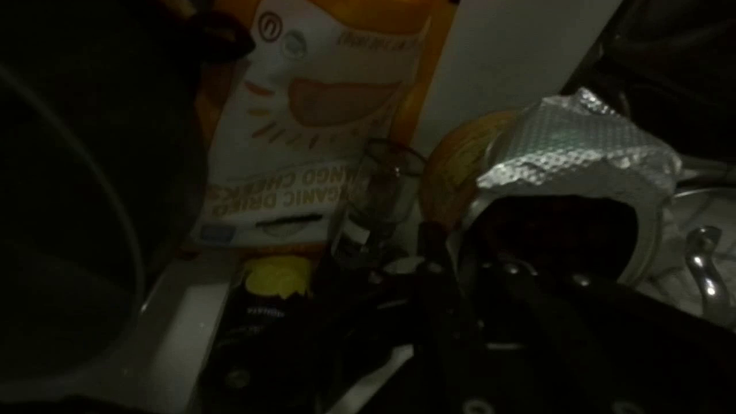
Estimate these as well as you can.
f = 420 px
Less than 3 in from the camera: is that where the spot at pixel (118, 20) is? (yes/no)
no
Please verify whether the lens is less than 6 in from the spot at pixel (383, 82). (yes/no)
no
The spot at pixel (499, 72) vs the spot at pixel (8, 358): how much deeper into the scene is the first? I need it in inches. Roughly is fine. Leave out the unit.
2
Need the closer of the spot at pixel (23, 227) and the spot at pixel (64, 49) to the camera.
spot at pixel (64, 49)
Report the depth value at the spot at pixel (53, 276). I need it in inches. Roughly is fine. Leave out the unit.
9
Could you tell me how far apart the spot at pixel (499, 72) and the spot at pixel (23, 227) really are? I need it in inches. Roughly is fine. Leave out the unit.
11
